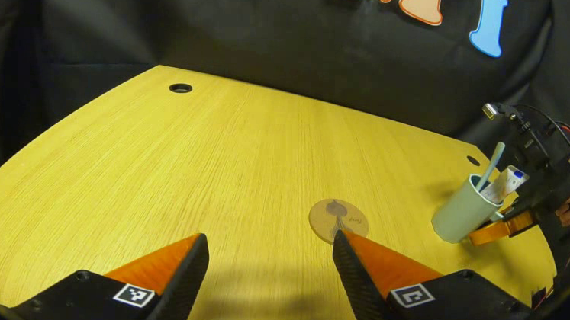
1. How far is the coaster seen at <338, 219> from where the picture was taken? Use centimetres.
31.4 cm.
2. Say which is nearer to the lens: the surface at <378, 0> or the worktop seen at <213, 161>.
The worktop seen at <213, 161>.
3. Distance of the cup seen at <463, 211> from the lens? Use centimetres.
28.7 cm.
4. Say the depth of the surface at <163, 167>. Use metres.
0.298 m.
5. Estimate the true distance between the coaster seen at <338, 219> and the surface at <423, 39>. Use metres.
0.577 m.
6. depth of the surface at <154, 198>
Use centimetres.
25.4 cm.
